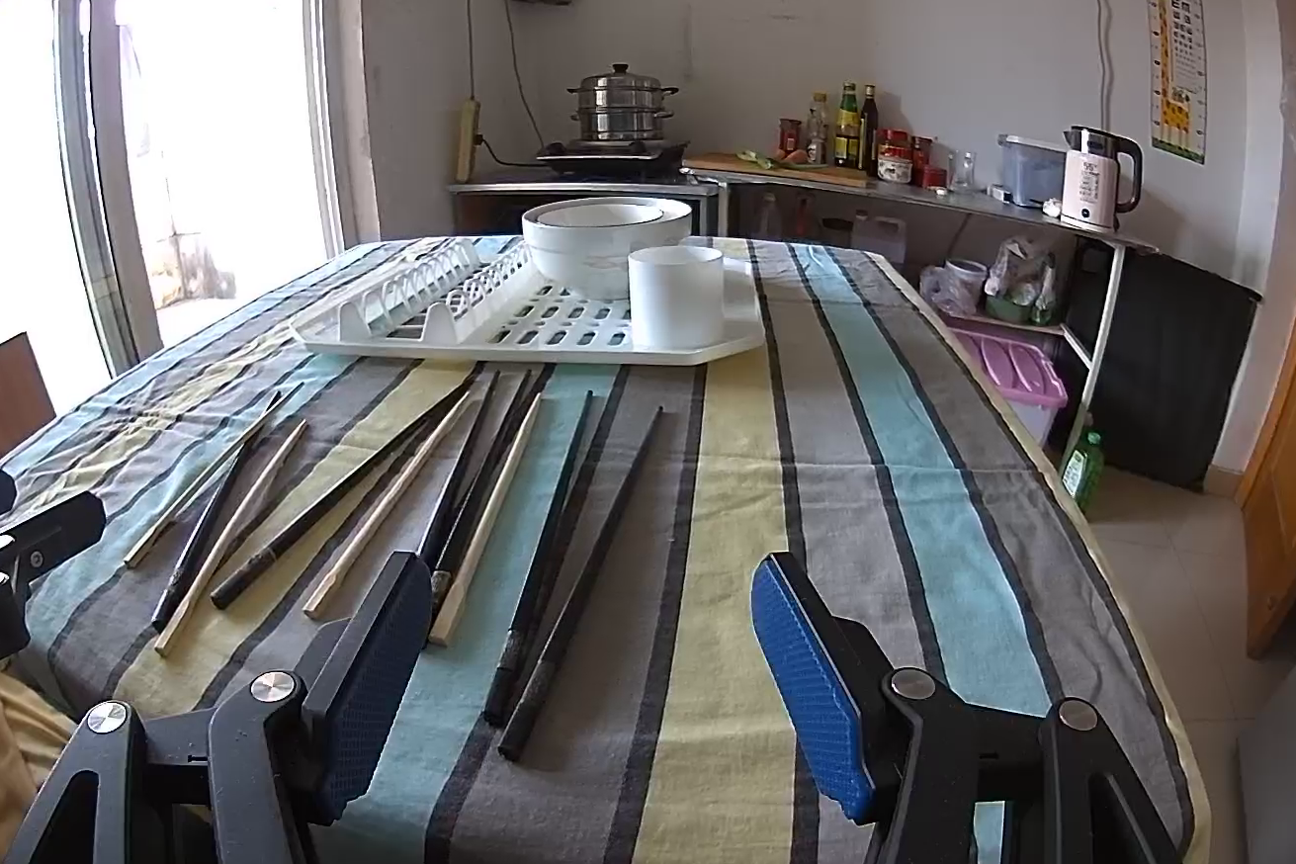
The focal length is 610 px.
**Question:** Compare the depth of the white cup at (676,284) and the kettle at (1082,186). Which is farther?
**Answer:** That would be the kettle.

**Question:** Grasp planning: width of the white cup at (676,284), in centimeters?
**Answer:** About 6.4 centimeters.

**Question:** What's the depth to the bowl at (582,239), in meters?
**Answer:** Approximately 0.482 meters.

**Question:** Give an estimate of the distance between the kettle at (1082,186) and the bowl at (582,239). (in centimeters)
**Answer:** roughly 126.0 centimeters

